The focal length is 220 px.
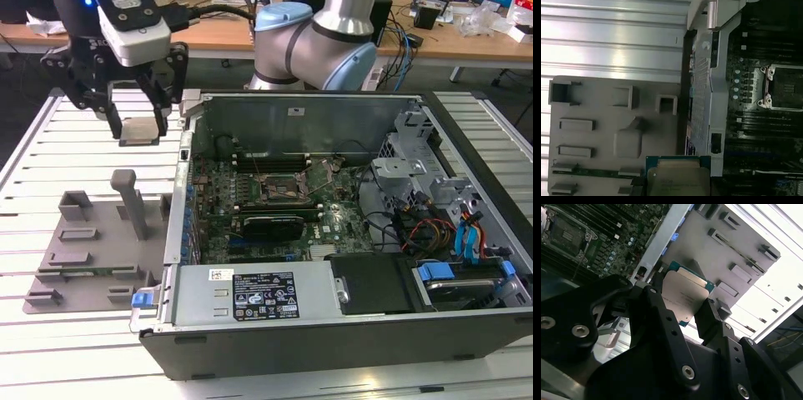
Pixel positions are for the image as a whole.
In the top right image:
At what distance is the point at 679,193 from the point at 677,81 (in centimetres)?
25.2

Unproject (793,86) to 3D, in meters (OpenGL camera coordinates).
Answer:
(0.202, 0.020, -0.366)

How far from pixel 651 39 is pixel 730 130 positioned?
0.665ft

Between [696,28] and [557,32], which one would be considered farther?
[557,32]

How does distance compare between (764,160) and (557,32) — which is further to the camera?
(557,32)

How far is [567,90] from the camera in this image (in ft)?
1.184

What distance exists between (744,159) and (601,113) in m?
0.246

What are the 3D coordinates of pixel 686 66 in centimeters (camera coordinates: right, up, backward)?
(2.4, 5.1, -35.7)

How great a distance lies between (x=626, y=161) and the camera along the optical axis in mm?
370

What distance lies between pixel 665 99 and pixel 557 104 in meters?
0.166

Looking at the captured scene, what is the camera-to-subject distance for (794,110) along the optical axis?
0.370 metres

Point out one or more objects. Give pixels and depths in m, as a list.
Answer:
- cpu [676,192]: 0.142 m
- tray [600,132]: 0.366 m

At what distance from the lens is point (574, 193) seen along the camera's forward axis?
366 millimetres

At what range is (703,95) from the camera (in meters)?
0.250

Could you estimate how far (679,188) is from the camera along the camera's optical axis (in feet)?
0.467

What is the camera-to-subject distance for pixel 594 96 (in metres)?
0.364

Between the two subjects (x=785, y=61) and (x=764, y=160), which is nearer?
(x=764, y=160)

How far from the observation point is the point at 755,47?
0.361 m
